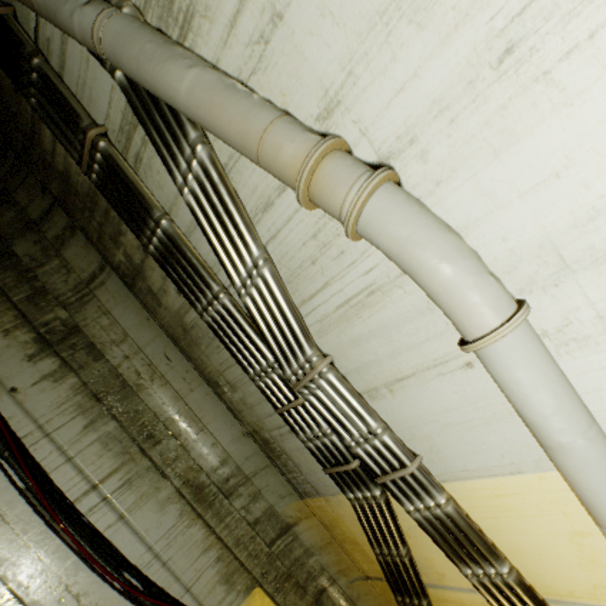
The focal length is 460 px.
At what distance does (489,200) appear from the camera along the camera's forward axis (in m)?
1.77

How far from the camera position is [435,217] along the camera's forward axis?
181 centimetres

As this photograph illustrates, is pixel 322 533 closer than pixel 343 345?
No

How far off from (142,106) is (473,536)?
3.12m

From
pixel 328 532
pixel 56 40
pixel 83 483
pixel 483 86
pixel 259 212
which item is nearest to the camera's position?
pixel 483 86

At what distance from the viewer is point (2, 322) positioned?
4090 mm

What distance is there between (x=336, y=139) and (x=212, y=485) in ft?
11.5

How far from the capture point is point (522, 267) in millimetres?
1793

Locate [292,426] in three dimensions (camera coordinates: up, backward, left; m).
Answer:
(-0.95, -3.41, 0.07)

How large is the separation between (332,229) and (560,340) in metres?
1.20

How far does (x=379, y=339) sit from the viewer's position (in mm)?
2521

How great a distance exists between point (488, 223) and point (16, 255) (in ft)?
13.5

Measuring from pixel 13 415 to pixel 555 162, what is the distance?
4.14 meters

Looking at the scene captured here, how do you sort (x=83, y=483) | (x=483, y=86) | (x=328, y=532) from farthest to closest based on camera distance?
(x=328, y=532)
(x=83, y=483)
(x=483, y=86)

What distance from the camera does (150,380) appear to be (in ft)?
14.5

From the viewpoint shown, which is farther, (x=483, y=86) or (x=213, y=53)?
(x=213, y=53)

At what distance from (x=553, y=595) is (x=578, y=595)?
0.18 m

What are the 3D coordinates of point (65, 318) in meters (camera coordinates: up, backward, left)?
(-0.17, -4.33, 2.09)

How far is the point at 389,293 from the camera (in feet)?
7.61

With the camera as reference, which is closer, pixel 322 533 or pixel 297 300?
pixel 297 300

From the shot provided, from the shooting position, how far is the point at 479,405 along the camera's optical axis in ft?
7.42

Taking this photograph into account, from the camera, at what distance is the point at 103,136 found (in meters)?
3.22

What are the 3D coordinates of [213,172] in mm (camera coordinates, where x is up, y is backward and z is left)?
(663, -2555, 449)
